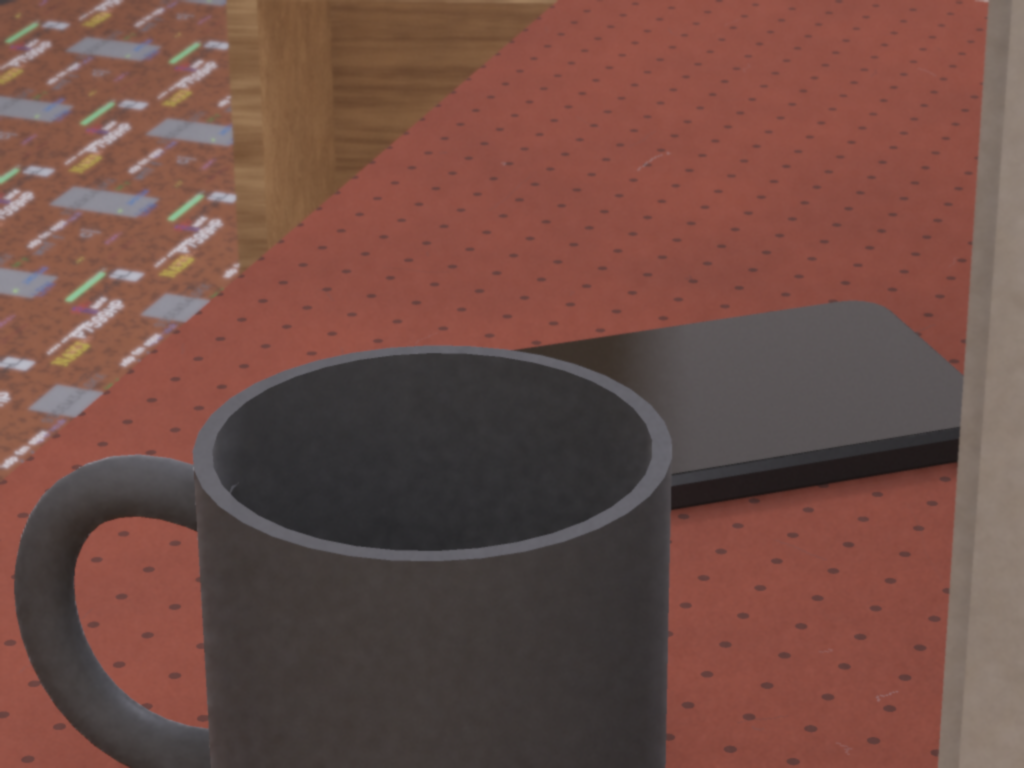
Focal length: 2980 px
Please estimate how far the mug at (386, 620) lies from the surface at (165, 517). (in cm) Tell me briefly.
Measured in 3D, the distance from the mug at (386, 620) to the surface at (165, 517) is 5.9 centimetres.
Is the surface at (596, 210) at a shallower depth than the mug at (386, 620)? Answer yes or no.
No
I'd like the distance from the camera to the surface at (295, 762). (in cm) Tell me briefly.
From where the picture was taken, the surface at (295, 762) is about 44.5 centimetres away.
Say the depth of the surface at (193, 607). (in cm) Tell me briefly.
The distance between the lens and the surface at (193, 607) is 58.1 centimetres.
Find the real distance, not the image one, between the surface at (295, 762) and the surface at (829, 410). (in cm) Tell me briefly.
The real-world distance between the surface at (295, 762) and the surface at (829, 410) is approximately 22.6 centimetres.
